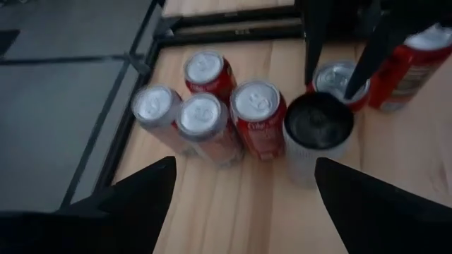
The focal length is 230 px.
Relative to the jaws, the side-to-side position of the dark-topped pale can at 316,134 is 6.2cm to the right.
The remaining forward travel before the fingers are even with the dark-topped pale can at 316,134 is 7.7cm.
